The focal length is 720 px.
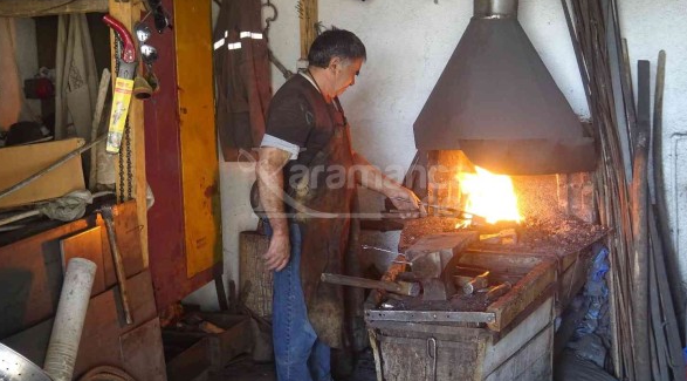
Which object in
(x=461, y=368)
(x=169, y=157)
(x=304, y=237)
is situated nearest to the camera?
(x=461, y=368)

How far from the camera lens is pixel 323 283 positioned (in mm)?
3462

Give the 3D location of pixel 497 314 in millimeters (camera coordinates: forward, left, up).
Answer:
(2670, -570, -458)

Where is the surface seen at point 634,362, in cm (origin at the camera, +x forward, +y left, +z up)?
(386, -156, -92)

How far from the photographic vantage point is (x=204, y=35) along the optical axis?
4441 mm

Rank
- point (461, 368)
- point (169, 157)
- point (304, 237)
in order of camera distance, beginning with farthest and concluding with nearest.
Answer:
1. point (169, 157)
2. point (304, 237)
3. point (461, 368)

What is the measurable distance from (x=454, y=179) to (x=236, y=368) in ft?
5.70

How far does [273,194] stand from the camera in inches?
127

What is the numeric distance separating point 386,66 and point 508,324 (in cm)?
211

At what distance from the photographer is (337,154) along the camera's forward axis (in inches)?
137

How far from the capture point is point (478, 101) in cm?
377

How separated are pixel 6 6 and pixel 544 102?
274 cm

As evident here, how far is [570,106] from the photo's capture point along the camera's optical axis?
3973 millimetres

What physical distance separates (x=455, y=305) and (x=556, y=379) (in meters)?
1.44

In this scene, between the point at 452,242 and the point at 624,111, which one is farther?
the point at 624,111

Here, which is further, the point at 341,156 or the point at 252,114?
the point at 252,114

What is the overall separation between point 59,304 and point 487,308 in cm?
168

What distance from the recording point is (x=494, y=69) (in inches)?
149

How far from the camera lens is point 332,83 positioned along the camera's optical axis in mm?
3420

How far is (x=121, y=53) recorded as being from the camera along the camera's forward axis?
3.32 metres

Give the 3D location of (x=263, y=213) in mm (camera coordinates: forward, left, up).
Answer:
(3375, 370, -109)

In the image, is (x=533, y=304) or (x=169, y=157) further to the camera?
(x=169, y=157)

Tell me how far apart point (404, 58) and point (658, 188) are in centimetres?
165
